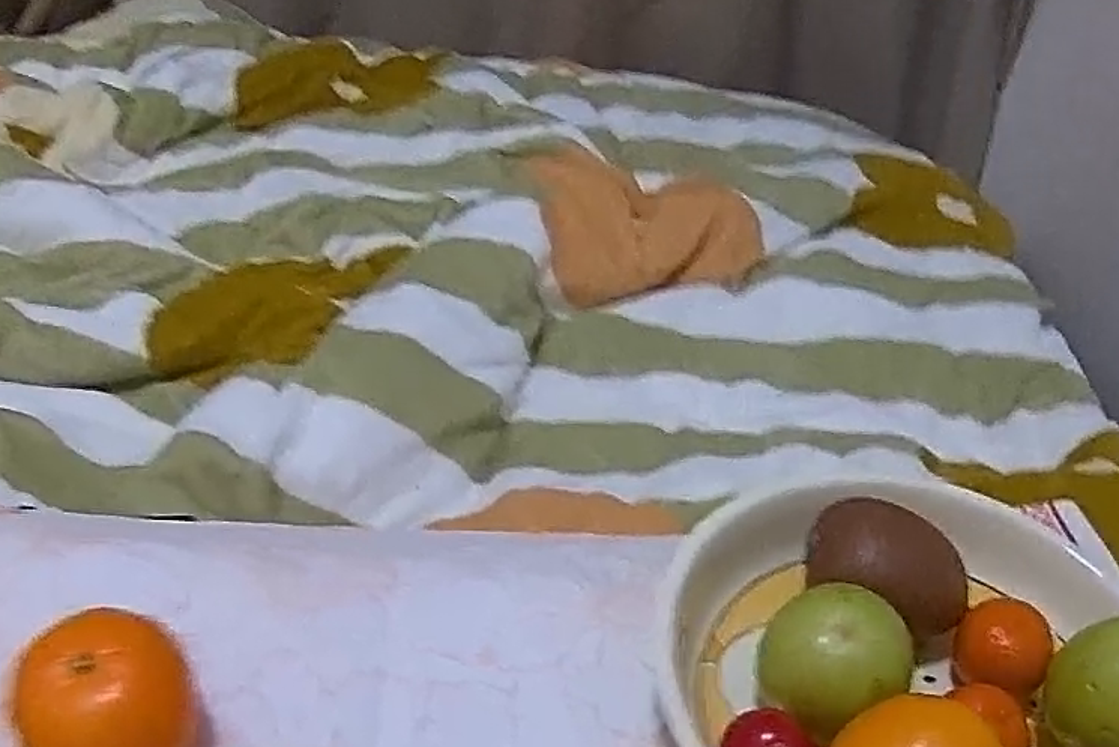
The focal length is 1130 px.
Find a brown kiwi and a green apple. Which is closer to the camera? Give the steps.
Brown kiwi: at (868, 540), depth ≈ 38.1 cm
Green apple: at (835, 650), depth ≈ 33.4 cm
Compare the depths: 33.4 < 38.1
Answer: green apple
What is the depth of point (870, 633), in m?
0.335
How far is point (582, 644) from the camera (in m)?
0.385
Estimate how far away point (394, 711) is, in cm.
35.2
